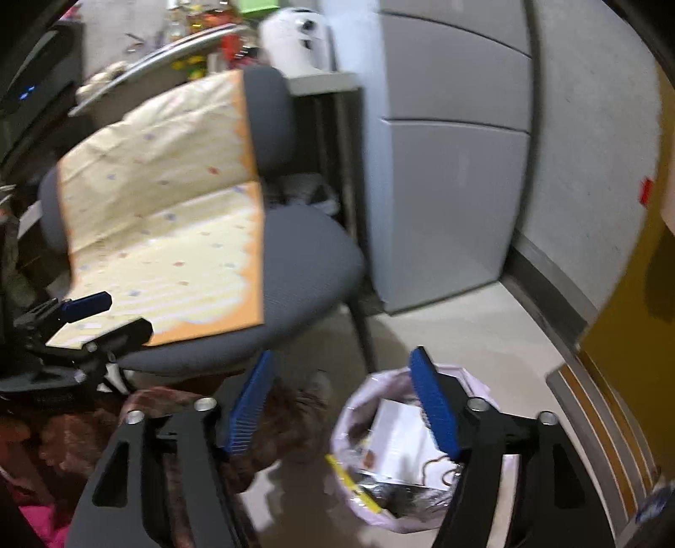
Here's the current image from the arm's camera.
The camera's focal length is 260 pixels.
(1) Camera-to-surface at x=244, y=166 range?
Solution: 49.4 centimeters
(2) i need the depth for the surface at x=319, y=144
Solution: 94.7 centimeters
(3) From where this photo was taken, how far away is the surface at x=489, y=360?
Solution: 69.3 centimeters
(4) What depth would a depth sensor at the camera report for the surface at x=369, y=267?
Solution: 92.6 centimeters
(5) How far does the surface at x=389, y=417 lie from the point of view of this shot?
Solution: 34.7 centimeters
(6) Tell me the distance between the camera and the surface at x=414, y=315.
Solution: 86.9 centimeters
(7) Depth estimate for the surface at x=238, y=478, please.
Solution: 23.9 centimeters
